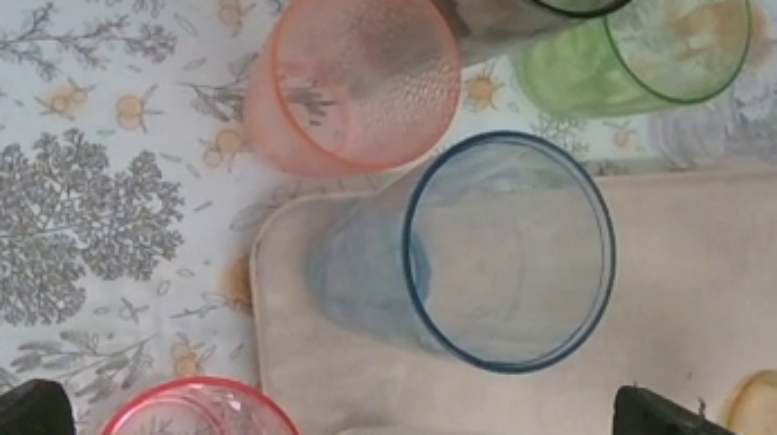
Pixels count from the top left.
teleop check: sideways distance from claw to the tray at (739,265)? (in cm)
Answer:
right: 23.3
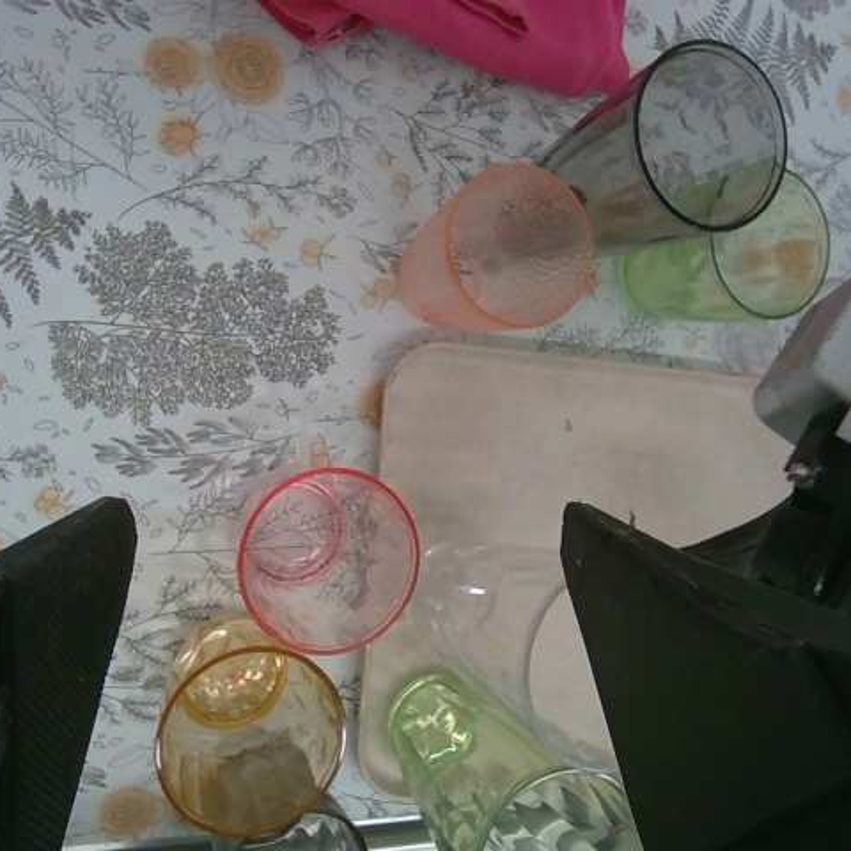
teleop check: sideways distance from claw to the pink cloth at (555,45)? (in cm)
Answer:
right: 12.2
